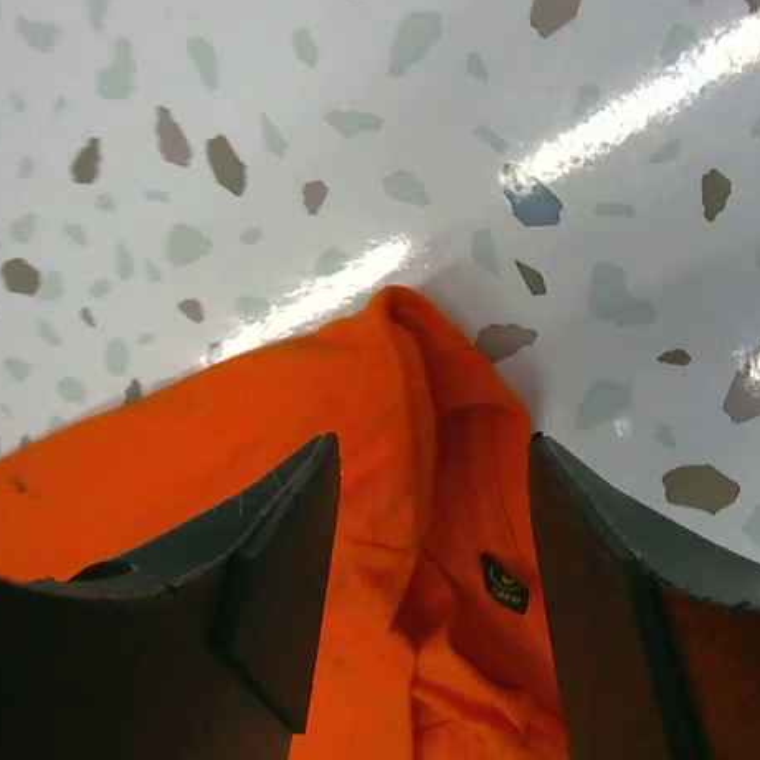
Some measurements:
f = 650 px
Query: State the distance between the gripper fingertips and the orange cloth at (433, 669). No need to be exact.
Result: 4 in.
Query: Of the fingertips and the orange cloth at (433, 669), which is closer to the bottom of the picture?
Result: The orange cloth at (433, 669).
